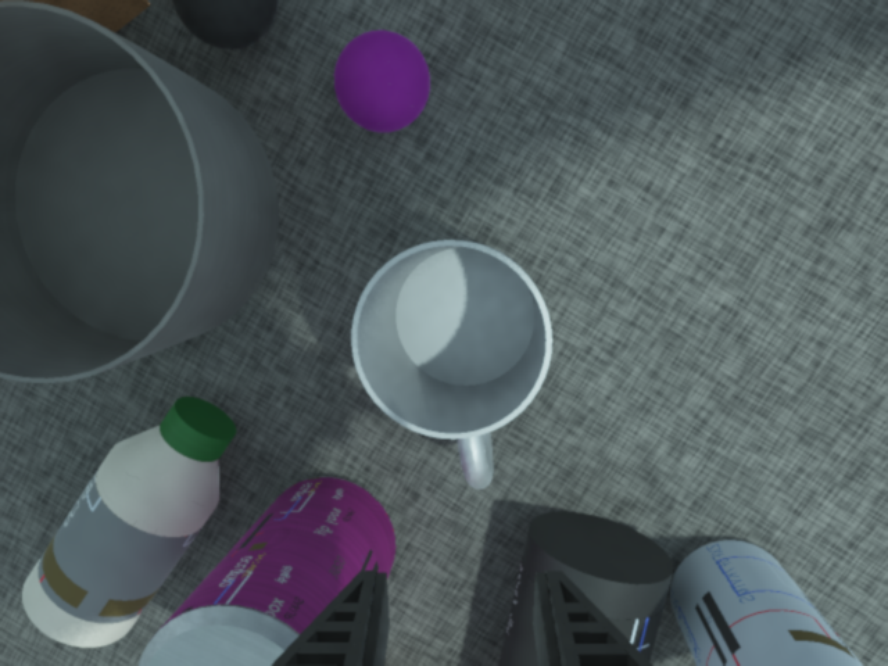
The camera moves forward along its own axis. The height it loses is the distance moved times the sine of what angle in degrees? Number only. 80
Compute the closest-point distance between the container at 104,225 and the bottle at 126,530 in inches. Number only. 0.9
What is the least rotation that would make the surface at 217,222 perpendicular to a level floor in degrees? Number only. 1
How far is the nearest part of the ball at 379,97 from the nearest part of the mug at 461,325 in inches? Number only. 2.0
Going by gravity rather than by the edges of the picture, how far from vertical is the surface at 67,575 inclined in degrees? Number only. 77
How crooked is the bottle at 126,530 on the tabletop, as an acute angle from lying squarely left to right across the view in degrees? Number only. 54
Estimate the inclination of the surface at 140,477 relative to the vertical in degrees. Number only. 58
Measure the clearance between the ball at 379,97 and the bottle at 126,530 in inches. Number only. 5.7
